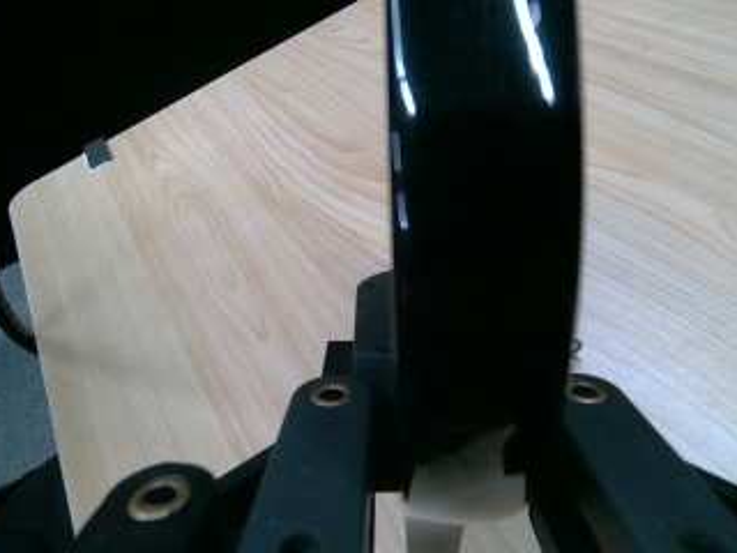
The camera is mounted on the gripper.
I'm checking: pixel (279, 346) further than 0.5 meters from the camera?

No.

